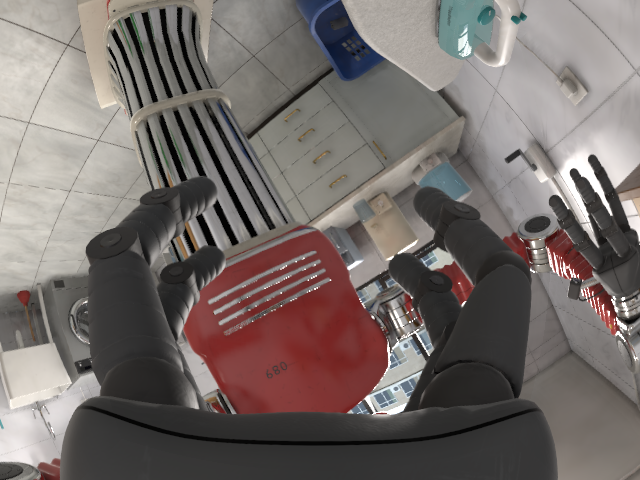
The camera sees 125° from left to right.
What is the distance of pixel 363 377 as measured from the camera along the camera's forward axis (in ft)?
1.62

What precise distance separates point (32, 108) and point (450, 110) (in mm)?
1967

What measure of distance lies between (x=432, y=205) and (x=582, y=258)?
1.542 ft

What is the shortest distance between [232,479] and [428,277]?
12.0 centimetres

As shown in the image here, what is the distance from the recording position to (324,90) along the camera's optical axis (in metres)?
1.57

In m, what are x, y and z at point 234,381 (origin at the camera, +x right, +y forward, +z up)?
(-0.137, 0.420, -0.227)

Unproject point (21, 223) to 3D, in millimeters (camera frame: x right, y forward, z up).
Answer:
(-1771, 1097, 98)

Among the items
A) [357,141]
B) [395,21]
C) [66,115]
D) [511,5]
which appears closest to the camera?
[511,5]

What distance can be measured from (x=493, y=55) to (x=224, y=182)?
57.7 cm

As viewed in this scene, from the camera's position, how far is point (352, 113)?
4.947 ft

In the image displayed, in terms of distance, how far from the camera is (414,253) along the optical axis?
1.97m

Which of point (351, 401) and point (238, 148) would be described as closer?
point (351, 401)

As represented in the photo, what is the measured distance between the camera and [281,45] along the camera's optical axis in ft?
4.19

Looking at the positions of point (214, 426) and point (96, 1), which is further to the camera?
point (96, 1)

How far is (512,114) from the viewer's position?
87.7 centimetres

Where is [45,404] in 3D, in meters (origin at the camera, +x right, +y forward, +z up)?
(-2.373, 1.448, -1.422)

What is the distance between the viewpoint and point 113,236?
0.07 m

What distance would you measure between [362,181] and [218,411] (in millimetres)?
1284

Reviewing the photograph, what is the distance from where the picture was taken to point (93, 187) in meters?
1.34

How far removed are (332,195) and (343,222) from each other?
0.37 meters

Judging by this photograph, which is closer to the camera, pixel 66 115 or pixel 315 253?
pixel 315 253

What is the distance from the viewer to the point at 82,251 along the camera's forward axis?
5.706 ft

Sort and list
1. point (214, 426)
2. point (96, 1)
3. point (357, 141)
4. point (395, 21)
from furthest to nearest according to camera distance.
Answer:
point (357, 141), point (96, 1), point (395, 21), point (214, 426)
